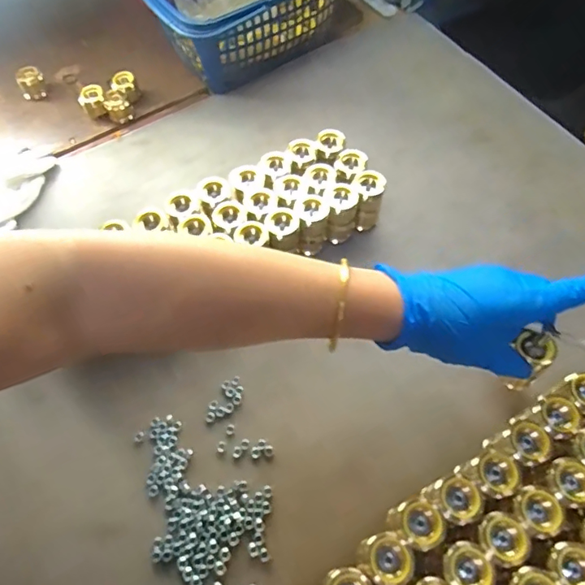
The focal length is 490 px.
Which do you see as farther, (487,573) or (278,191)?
(278,191)

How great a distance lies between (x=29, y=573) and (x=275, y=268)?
1.026 feet

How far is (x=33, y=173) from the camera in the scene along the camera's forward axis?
1.814 feet

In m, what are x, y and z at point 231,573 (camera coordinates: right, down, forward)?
(-0.046, 0.208, 0.378)

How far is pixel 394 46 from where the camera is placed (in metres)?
0.65

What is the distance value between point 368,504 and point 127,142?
1.580 feet

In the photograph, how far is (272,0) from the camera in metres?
0.54

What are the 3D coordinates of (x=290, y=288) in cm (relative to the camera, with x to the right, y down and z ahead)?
(-0.1, -0.3, 29.7)

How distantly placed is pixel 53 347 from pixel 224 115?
429 millimetres

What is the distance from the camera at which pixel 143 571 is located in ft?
1.24

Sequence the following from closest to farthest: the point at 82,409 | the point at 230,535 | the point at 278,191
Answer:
the point at 230,535 → the point at 82,409 → the point at 278,191

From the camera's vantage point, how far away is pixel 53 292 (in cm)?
24.0

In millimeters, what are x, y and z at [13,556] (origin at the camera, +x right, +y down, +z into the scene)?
(-217, 204, 391)

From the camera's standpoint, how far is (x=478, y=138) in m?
0.58

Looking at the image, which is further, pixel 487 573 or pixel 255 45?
pixel 255 45

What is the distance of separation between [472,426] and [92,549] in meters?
0.32

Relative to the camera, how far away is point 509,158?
22.12 inches

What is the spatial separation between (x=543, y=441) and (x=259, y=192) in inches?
12.41

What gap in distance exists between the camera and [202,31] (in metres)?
0.53

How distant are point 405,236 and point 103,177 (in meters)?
0.35

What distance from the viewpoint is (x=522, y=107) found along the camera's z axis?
24.11 inches

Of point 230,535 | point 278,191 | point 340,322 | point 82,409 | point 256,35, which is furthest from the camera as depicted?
point 256,35

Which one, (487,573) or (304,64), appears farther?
(304,64)
